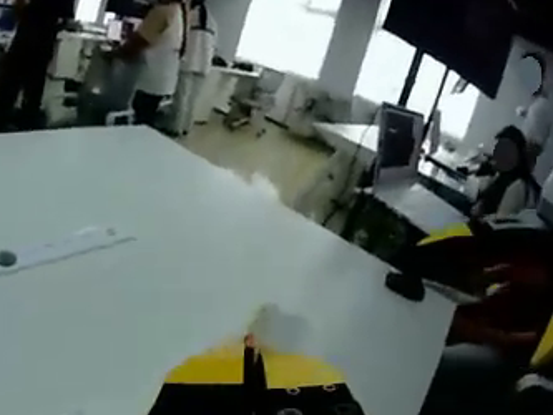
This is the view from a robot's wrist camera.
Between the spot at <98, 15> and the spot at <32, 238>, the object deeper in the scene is the spot at <98, 15>.
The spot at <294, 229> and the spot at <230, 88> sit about 4.35 m from each other.
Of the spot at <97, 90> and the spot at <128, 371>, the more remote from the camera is the spot at <97, 90>.
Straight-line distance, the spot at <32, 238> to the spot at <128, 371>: 0.32 m.
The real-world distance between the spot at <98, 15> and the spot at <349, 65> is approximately 4.89 m.
